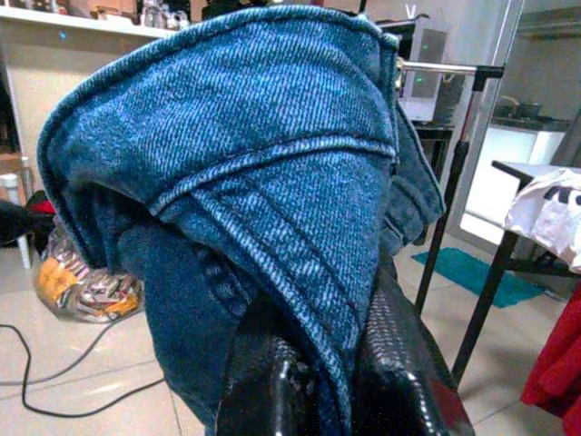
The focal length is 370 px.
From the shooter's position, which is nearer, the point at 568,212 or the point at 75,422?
the point at 568,212

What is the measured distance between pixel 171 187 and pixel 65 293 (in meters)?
1.360

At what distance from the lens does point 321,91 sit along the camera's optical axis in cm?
7.3

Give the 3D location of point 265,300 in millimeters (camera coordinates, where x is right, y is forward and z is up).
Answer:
(-5, 72, -18)

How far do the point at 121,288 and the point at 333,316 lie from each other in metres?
1.325

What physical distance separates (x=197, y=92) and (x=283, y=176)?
0.024 meters

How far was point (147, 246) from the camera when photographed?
10.5cm

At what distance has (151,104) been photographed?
0.072 meters

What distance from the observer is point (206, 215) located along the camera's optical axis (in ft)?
0.228

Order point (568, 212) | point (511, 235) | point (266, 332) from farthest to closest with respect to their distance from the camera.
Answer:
1. point (511, 235)
2. point (568, 212)
3. point (266, 332)

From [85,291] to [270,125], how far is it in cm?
132.8

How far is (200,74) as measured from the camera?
0.231 feet

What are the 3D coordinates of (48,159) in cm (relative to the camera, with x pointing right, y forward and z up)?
(-6.3, 9.4, 1.4)

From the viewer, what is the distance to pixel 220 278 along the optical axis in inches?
3.52

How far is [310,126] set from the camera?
0.231ft

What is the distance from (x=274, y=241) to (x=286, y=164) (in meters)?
0.015

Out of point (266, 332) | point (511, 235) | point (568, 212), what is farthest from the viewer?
point (511, 235)

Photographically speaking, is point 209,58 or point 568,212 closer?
point 209,58

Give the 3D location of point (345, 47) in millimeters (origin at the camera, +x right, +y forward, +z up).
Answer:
(13, 80, 37)

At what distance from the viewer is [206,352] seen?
4.10 inches

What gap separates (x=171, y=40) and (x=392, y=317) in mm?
67

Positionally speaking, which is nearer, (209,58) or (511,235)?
(209,58)

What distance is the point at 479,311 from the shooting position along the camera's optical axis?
84.9 cm
